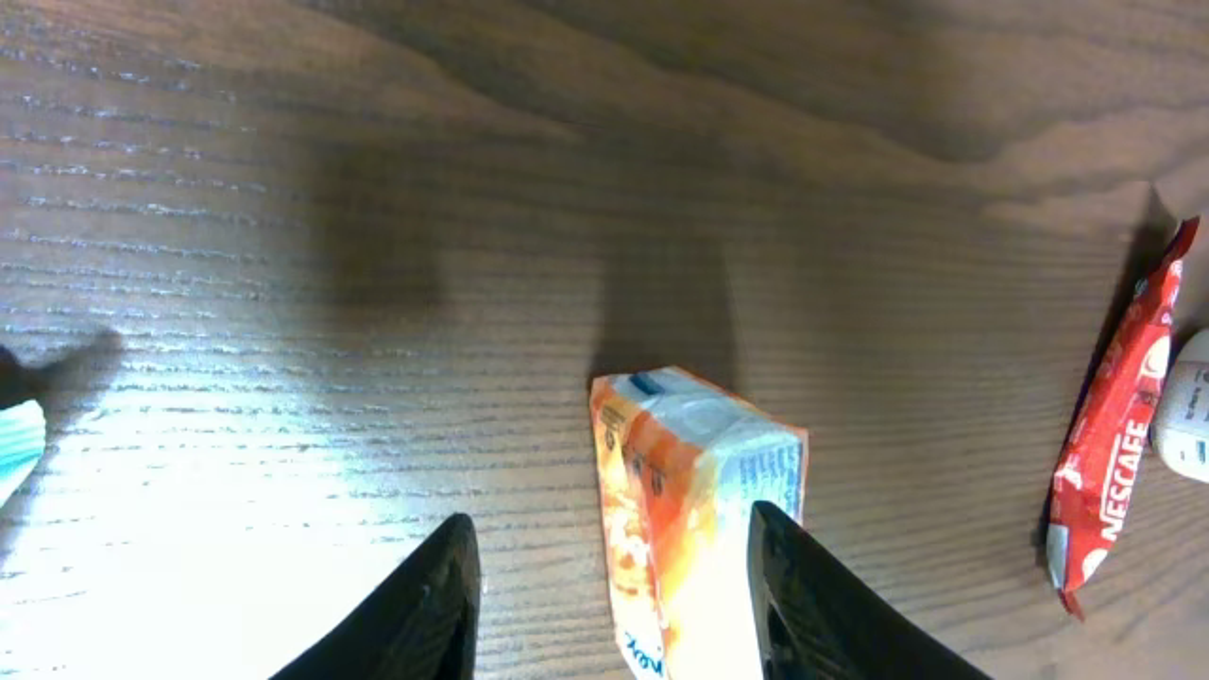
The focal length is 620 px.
1. Would a ruler show the red packet @ (1102, 452) as wider than 0.6 inches? Reply YES or NO.
YES.
2. From the camera's point of view, is the orange tissue pack @ (699, 456) or the red packet @ (1102, 452) farther away?
The red packet.
3. Estimate the actual length of the red packet @ (1102, 452).
About 4.9 inches.
